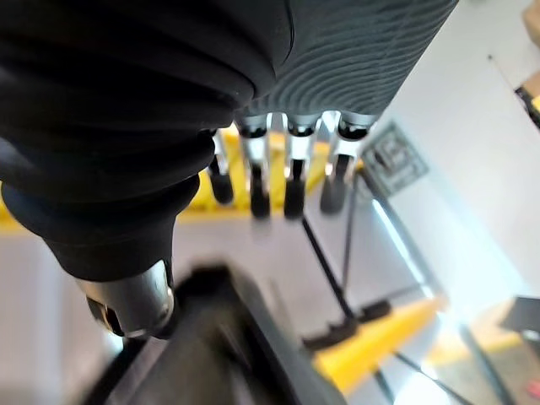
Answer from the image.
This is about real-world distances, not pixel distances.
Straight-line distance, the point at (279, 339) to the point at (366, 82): 10 cm.
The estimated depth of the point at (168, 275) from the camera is 9 cm.
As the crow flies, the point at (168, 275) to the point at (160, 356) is 4 cm.
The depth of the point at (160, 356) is 11 cm.
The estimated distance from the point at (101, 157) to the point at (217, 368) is 9 cm.
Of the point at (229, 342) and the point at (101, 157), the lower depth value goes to the point at (101, 157).
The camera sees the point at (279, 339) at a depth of 11 cm.
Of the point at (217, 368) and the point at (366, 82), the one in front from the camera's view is the point at (366, 82).
